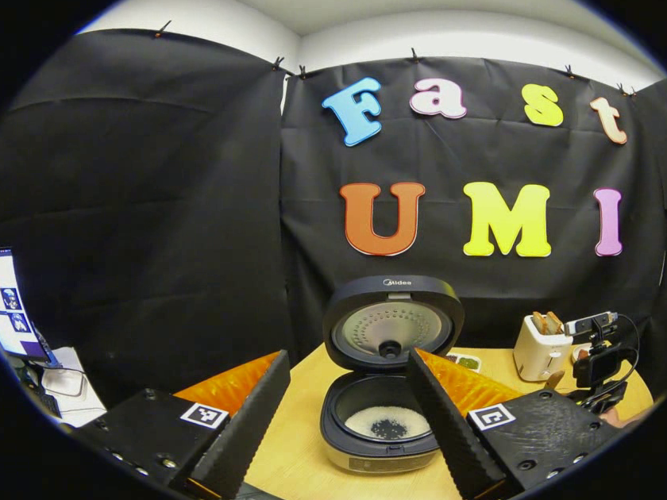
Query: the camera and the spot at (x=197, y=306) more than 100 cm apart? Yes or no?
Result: No.
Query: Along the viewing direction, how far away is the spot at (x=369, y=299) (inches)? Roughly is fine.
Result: 13 in.
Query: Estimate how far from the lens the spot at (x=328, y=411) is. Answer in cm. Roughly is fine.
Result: 32 cm.
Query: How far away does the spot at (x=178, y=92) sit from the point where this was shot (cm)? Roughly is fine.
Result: 56 cm.
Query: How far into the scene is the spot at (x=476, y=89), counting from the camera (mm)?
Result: 671 mm.
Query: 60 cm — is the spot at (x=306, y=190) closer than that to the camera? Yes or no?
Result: No.
